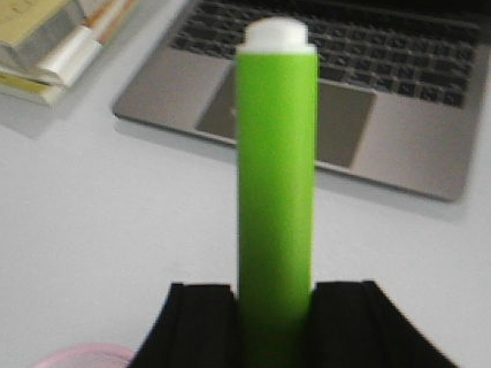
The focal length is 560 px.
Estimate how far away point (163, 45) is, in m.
0.550
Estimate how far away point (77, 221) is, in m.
0.442
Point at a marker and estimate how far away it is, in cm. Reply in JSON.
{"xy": [276, 59], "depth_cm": 9.1}
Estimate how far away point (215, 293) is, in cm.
10.8
